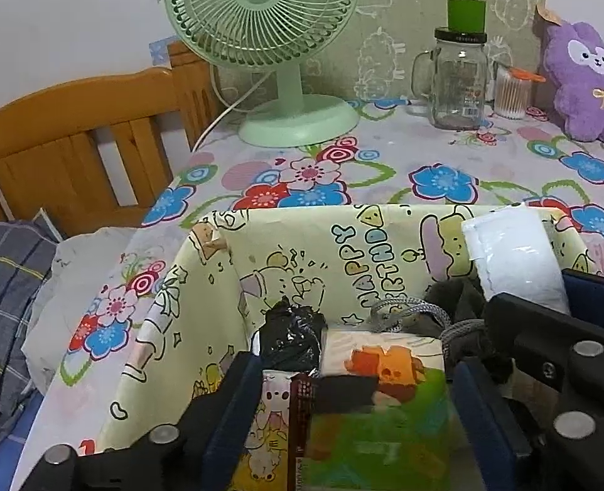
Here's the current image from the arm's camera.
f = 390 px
What's the range from the camera to the pale yellow cartoon-print fabric basket @ [289, 223]?
(A) 0.364 meters
(B) 0.190 meters
(C) 1.329 meters
(D) 0.695 meters
B

is the green fan @ [264, 10] nearer to camera compared to the green tissue pack @ [377, 424]
(A) No
(B) Yes
A

What's the range from the camera to the purple plush @ [590, 85]?
(A) 0.416 meters
(B) 0.786 meters
(C) 1.484 meters
(D) 2.801 meters
A

What distance separates point [58, 181] from the camera?
(A) 3.313 meters
(B) 0.748 meters
(C) 1.228 meters
(D) 2.017 meters
B

Tell me how far into the scene point [66, 294] sits, measured from the camera.
(A) 0.441 meters
(B) 0.214 meters
A

Please verify whether the lens is less than 0.2 meters from point [48, 361].
(A) No
(B) Yes
A

